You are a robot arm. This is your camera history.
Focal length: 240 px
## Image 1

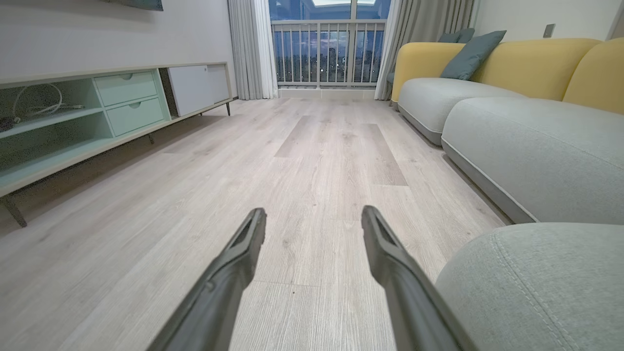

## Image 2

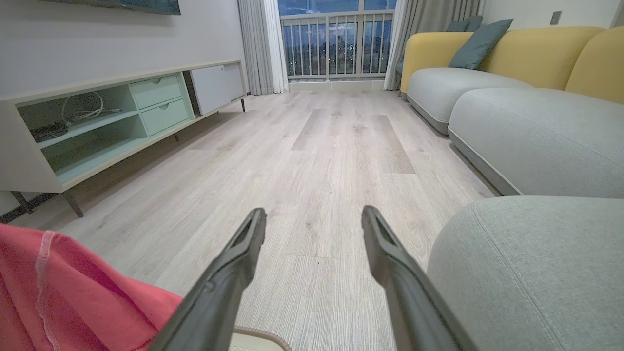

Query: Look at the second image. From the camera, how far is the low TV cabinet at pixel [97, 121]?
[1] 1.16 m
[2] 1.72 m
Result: [1]
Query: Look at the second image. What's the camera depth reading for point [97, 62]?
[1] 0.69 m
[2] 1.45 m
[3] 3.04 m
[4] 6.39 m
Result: [2]
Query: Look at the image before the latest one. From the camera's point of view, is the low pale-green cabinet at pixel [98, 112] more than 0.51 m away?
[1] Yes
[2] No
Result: [1]
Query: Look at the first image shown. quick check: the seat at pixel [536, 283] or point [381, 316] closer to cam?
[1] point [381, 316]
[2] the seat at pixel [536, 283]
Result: [2]
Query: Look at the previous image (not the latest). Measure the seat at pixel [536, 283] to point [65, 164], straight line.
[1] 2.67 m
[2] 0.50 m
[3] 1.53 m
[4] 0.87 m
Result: [3]
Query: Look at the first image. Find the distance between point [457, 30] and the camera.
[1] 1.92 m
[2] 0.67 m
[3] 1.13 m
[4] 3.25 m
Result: [4]
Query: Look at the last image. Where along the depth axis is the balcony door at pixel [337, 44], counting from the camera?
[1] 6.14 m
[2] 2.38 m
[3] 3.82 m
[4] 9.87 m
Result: [3]
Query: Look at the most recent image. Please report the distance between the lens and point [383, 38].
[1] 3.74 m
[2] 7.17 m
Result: [1]
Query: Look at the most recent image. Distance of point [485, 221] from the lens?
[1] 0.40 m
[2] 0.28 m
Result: [1]
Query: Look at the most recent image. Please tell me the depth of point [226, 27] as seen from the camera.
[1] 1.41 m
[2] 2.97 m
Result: [2]
